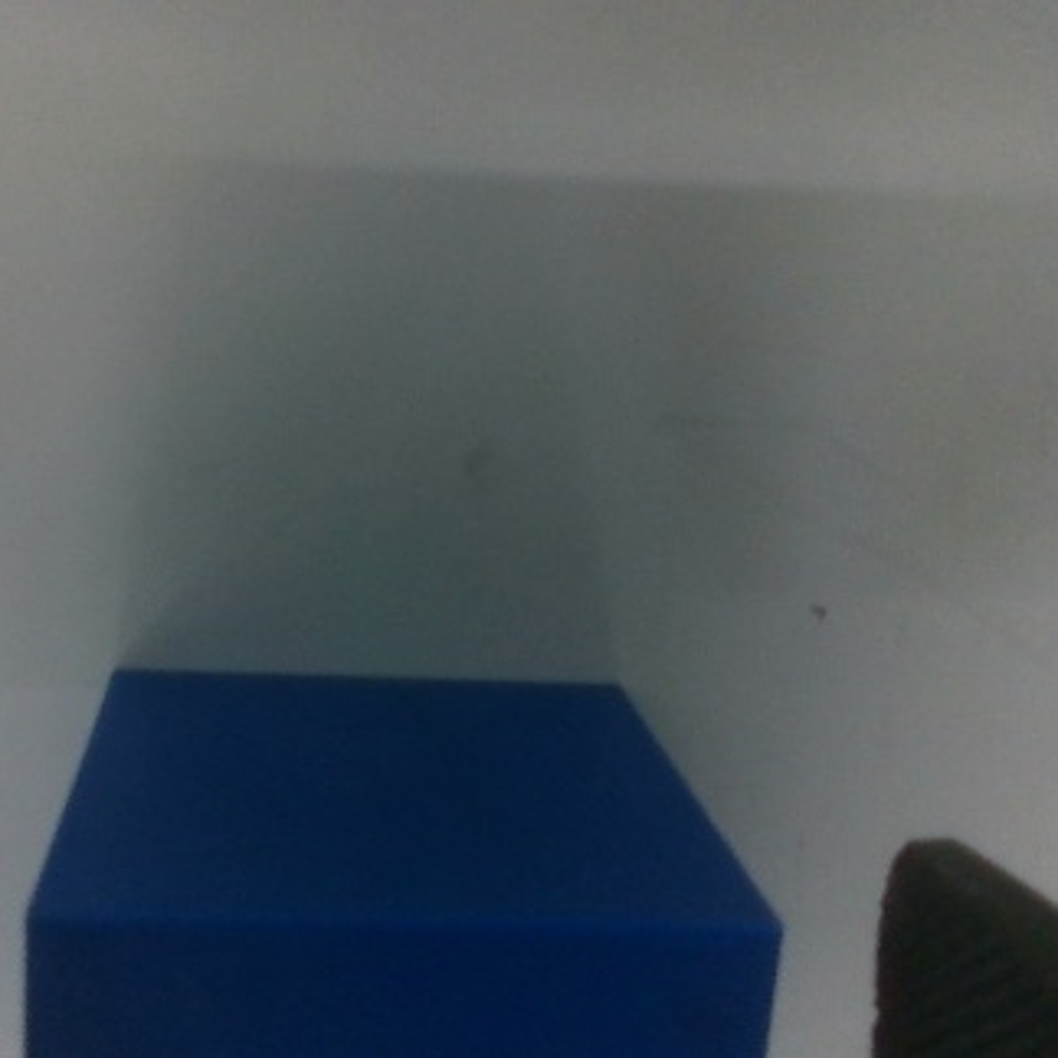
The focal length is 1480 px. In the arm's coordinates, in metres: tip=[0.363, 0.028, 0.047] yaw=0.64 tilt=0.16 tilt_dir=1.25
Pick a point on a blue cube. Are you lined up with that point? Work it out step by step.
Blue cube: at (394, 935)
Where the gripper would land: (425, 976)
Gap right in the picture ≈ -0.004 m
Gap up in the picture ≈ 0.009 m
Picture right, in the arm's axes = (cos(yaw), sin(yaw)) = (cos(0.64), sin(0.64)) = (0.802, 0.597)
Picture up, in the arm's axes = (-sin(yaw), cos(yaw)) = (-0.597, 0.802)
Move = gap right · picture right + gap up · picture up = -0.004 · (0.802, 0.597) + 0.009 · (-0.597, 0.802) = (-0.009, 0.005) m
New position = tip + move = (0.363, 0.028) + (-0.009, 0.005) = (0.354, 0.033) m
Distance to move = √((-0.009)² + 0.005²) = 0.010 m
Lined up (within 0.02 m)? 0.010 < 0.02, so yes
